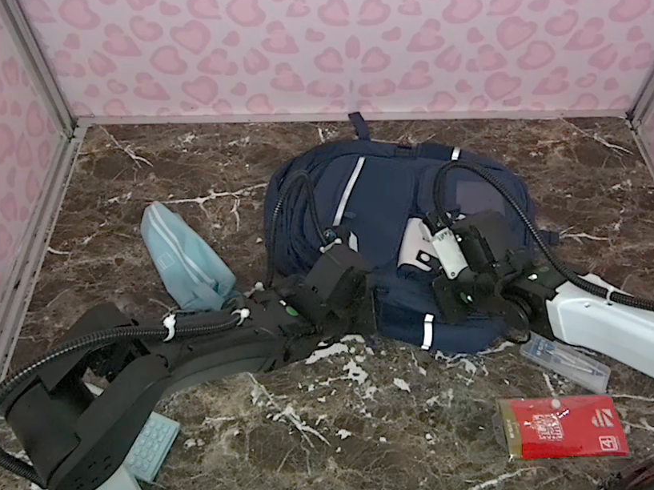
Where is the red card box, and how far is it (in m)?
(535, 429), 0.835 m
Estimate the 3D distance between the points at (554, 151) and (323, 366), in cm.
62.1
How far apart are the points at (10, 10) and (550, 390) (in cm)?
106.4
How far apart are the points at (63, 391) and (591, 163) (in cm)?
101.1
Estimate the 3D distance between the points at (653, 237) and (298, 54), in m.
0.719
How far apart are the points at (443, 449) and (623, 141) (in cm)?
72.1
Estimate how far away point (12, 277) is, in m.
1.061
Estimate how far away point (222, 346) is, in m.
0.558
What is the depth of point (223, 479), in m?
0.804
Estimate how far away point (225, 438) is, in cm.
83.6
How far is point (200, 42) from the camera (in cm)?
112.8
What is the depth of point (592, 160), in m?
1.166
